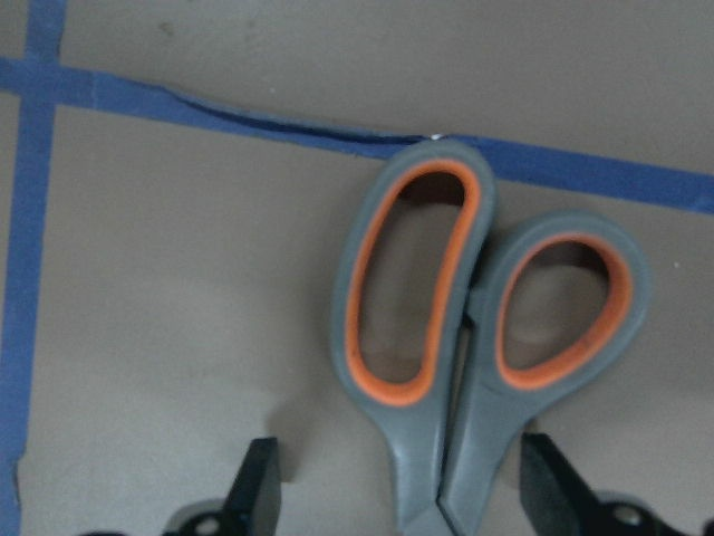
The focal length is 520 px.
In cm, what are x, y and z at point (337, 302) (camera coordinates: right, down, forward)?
(-0.6, 0.9, 14.3)

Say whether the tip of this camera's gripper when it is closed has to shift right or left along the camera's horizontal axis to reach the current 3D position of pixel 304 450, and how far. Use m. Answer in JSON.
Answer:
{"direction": "left", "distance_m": 0.028}

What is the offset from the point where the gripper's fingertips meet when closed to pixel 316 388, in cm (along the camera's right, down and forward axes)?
(-2.4, -2.4, -1.3)

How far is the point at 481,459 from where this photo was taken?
13.9cm

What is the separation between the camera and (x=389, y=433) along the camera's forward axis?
0.142 m

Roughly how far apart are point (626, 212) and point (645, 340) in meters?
0.035

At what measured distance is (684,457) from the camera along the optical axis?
14.5cm

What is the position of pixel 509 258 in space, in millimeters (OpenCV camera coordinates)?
(39, -3, 135)

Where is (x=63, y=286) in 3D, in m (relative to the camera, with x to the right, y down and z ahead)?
(-0.083, 0.005, 0.146)

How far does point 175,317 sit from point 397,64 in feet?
0.301

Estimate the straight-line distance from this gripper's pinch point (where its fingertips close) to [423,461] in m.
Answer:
0.020

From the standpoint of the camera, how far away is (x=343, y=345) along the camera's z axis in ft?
0.470

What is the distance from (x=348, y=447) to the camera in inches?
5.90

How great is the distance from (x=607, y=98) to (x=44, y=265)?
0.159 metres

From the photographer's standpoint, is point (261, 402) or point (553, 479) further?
point (261, 402)

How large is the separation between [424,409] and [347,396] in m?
0.023

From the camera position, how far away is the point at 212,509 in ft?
0.361

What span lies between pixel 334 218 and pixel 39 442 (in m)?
0.110

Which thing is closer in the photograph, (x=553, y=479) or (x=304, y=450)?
(x=553, y=479)

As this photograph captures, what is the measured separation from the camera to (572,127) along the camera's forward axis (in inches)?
5.31

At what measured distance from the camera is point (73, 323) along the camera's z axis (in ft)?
0.483

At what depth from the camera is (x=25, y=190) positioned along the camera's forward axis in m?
0.142
